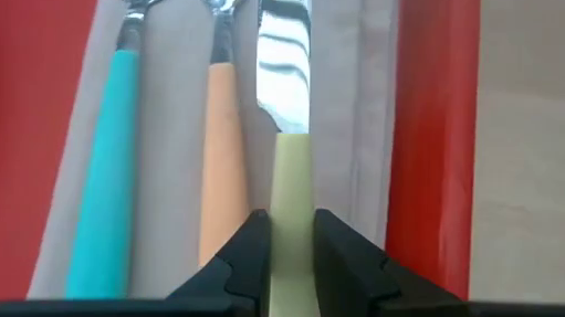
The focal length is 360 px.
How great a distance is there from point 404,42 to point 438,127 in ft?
0.114

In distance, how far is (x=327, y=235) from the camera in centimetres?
8.6

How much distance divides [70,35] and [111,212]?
0.084 m

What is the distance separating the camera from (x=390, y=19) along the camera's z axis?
136 millimetres

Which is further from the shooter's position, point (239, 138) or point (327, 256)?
point (239, 138)

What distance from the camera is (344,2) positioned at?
13.7 cm

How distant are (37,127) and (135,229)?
0.207 feet

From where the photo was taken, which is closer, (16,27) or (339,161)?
(339,161)

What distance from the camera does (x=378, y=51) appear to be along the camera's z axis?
0.135 metres

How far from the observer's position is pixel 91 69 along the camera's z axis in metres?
0.143

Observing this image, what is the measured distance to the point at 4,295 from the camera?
12.3 cm

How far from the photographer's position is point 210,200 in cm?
11.9

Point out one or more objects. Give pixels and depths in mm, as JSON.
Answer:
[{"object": "grey napkin", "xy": [164, 106], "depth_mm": 135}, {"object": "knife", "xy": [285, 41], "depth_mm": 128}, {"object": "teal-handled utensil", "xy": [110, 196], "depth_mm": 124}]

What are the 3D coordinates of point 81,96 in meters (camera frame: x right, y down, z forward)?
(-0.082, -0.025, 0.141)

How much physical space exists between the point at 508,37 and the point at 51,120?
0.187 meters

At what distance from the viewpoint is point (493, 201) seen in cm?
13.5

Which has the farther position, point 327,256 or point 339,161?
point 339,161

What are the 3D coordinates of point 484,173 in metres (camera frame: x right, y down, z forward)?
(0.075, 0.006, 0.138)
